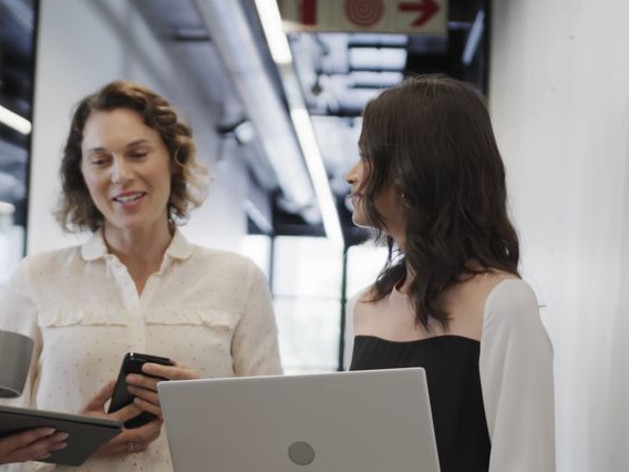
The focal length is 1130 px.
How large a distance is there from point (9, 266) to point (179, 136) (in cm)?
267

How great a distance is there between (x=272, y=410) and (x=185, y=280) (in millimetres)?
978

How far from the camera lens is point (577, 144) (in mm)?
2722

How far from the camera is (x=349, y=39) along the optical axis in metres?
7.85

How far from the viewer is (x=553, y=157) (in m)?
3.08

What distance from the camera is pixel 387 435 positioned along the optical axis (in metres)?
1.71

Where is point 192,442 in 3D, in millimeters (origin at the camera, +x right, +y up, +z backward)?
(-194, -327, -1787)

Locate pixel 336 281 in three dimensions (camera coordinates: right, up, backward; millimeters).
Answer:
(361, -770, -18927)

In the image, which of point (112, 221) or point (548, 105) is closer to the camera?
point (112, 221)

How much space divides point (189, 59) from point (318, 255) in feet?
33.0

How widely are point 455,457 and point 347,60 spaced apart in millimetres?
6690

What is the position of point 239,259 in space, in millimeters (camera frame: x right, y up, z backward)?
(-181, -58, -2730)

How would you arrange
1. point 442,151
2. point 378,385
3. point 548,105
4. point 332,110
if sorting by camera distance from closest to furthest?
point 378,385 → point 442,151 → point 548,105 → point 332,110

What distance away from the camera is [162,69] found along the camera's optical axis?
8.37 m

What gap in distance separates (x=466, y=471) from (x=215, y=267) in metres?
0.97

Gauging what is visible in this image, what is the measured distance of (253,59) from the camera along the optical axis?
6975mm

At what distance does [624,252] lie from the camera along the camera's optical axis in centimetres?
219

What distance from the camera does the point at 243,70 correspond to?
23.8 feet

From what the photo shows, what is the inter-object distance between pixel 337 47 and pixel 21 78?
3.33 metres

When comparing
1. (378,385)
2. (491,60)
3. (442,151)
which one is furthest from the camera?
(491,60)

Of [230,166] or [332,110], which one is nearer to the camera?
[332,110]

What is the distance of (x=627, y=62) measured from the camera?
7.21 ft

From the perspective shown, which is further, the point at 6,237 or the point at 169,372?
the point at 6,237
